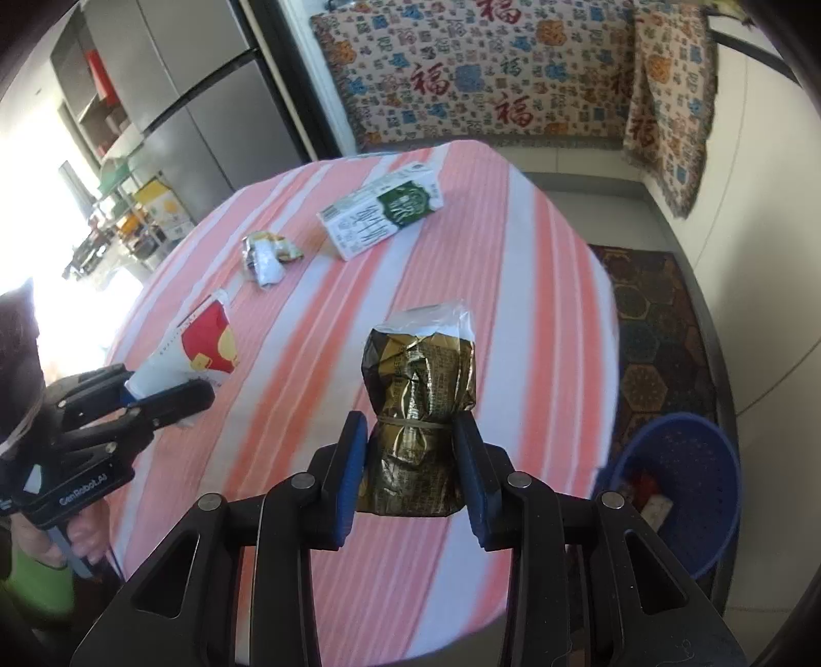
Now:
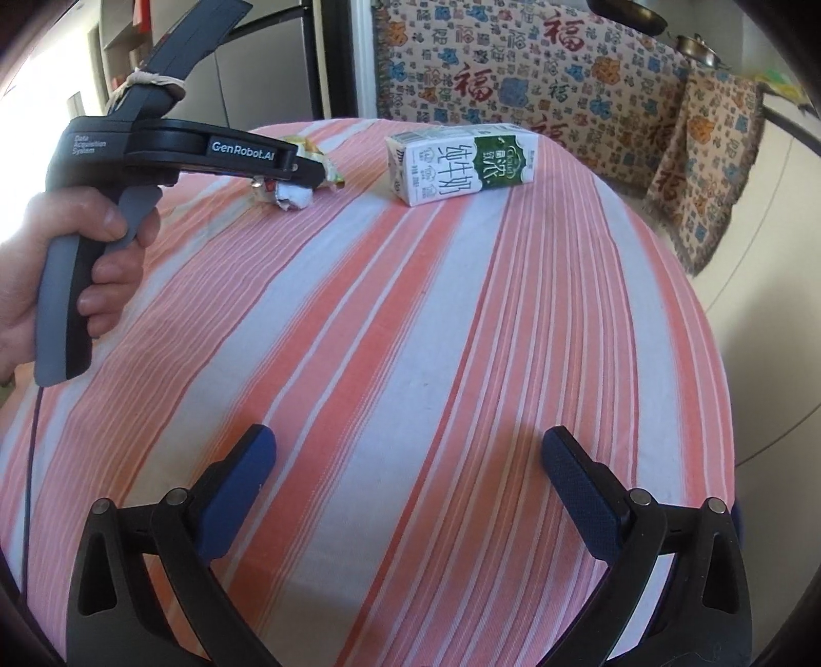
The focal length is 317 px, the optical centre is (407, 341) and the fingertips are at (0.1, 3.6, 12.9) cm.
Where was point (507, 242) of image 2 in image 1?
[408, 278]
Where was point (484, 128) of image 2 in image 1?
[386, 181]
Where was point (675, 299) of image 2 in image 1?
[551, 291]
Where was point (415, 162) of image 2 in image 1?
[337, 232]
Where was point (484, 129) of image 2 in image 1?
[385, 183]
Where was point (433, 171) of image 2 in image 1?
[354, 233]
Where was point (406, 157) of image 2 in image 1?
[329, 232]
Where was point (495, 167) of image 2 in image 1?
[403, 210]
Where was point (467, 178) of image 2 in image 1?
[382, 227]
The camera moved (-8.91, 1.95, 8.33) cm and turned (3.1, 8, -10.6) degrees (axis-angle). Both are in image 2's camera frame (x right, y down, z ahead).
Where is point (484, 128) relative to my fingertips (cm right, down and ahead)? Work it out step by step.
Same point in image 1: (386, 181)
Lens distortion: too large to triangulate
Depth ≈ 19.4 cm
Right of the camera ≈ 5.8 cm
Down from the camera ≈ -16.0 cm
Offset = (right, down, depth) − fingertips = (5.8, -16.0, 19.4) − (0.1, 3.6, 12.9) = (5.7, -19.6, 6.5) cm
Is that point where the fingertips would close? no
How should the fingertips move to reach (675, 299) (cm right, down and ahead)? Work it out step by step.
Same point in image 1: (551, 291)
Lens distortion: too large to triangulate
Depth ≈ 14.6 cm
Right of the camera ≈ 17.0 cm
Down from the camera ≈ -2.6 cm
Offset = (right, down, depth) − fingertips = (17.0, -2.6, 14.6) − (0.1, 3.6, 12.9) = (16.9, -6.2, 1.7) cm
Is that point where the fingertips would close? no
